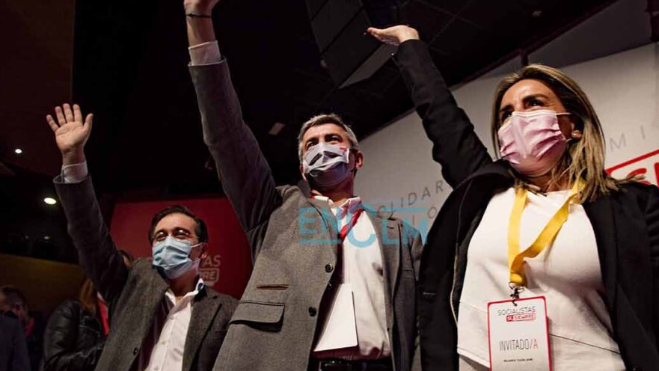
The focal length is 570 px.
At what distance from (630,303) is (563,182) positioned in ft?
1.43

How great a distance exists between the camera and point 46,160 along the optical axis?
302 inches

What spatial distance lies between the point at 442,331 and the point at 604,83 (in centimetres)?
317

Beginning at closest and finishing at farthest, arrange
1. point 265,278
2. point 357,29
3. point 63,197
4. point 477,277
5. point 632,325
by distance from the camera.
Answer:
point 632,325
point 477,277
point 265,278
point 63,197
point 357,29

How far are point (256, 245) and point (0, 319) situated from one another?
2.71 meters

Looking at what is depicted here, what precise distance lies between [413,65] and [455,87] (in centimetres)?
358

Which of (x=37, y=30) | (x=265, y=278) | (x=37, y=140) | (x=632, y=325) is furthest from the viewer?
(x=37, y=140)

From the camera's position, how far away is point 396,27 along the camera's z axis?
1924 millimetres

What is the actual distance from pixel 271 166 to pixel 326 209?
556 cm

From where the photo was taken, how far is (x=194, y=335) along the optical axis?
2.19m

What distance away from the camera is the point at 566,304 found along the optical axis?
1.22 meters

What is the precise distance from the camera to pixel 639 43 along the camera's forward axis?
377cm

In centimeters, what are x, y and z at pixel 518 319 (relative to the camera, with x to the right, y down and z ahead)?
(41, 29, 121)

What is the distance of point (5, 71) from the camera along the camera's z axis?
5687 millimetres

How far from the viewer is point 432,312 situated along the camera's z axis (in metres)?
1.41

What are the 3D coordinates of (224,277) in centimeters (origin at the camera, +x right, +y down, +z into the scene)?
(-117, 103, 642)

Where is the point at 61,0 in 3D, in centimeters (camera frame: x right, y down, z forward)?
(-209, -145, 460)

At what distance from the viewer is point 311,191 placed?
2050 millimetres

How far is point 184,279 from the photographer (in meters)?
2.45

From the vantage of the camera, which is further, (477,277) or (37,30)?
(37,30)

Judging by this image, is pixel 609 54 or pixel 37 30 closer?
pixel 609 54

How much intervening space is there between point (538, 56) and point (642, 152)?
138cm

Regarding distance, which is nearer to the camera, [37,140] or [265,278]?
[265,278]
